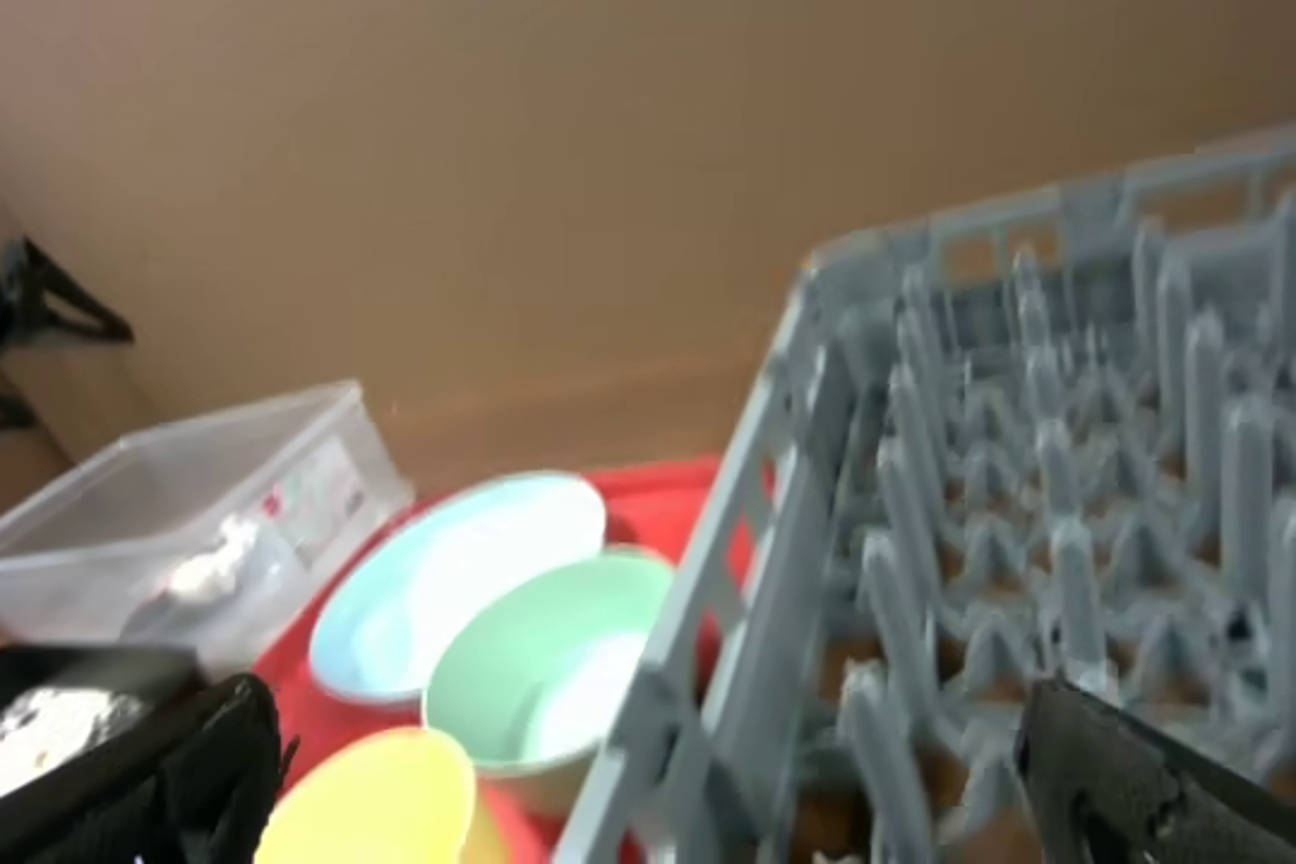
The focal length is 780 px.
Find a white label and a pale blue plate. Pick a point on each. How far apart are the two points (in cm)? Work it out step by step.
White label: pixel (318, 495), depth: about 51.4 cm
Pale blue plate: pixel (522, 524), depth: about 49.4 cm
Gap in the image plane: about 14.0 cm
Depth gap = 51.4 - 49.4 = 2.0 cm
Distance = sqrt(gap in the image plane^2 + depth gap^2) = sqrt(14.0^2 + 2.0^2) = 14.1 cm
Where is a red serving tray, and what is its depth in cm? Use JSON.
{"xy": [654, 493], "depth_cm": 48.1}
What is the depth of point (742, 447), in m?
0.297
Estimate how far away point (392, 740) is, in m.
0.245
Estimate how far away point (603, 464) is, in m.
0.550
